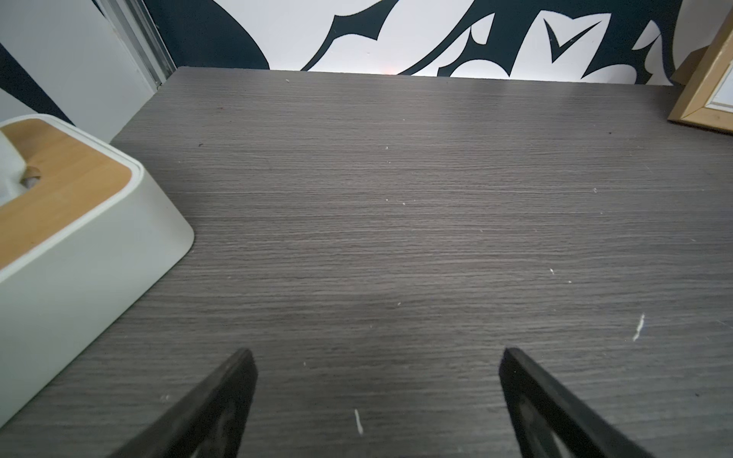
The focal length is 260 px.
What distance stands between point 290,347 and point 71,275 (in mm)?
111

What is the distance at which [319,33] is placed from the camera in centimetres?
37.1

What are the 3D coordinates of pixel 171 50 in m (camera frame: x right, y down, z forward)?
(-0.303, -0.233, 0.378)

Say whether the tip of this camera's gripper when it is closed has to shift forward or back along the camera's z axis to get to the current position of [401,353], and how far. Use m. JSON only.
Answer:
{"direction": "forward", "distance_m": 0.057}

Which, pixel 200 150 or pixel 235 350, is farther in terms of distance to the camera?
pixel 200 150

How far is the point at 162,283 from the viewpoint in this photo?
169 mm

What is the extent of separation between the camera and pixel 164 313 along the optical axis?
158mm

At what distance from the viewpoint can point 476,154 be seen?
0.269 metres

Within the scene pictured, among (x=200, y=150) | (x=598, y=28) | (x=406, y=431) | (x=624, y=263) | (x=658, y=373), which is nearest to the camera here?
(x=406, y=431)

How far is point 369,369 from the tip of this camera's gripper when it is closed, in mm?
58

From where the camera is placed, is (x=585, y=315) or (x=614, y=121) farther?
(x=614, y=121)

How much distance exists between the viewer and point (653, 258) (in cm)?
20.0

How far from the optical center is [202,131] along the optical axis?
271 mm

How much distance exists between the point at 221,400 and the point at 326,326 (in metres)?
0.083

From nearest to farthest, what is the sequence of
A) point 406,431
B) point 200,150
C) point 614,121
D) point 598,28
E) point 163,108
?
point 406,431 < point 200,150 < point 163,108 < point 614,121 < point 598,28

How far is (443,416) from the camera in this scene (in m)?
0.134

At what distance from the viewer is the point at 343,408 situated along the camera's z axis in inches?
5.25

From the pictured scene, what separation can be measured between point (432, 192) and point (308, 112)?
0.581 feet

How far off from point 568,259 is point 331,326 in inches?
7.14

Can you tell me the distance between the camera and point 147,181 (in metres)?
0.149

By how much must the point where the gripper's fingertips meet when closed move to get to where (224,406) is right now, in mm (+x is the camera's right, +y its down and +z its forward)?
(-46, 3, -15)

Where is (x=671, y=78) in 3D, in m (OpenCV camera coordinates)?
(0.470, -0.210, 0.405)

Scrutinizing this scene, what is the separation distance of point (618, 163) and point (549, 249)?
0.524ft

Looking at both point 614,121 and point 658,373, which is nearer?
point 658,373

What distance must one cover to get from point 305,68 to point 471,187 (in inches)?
12.68

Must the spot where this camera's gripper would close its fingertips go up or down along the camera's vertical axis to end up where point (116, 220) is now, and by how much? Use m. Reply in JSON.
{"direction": "up", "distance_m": 0.050}

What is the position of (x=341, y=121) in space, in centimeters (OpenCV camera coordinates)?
(-3.9, -10.6, 29.6)
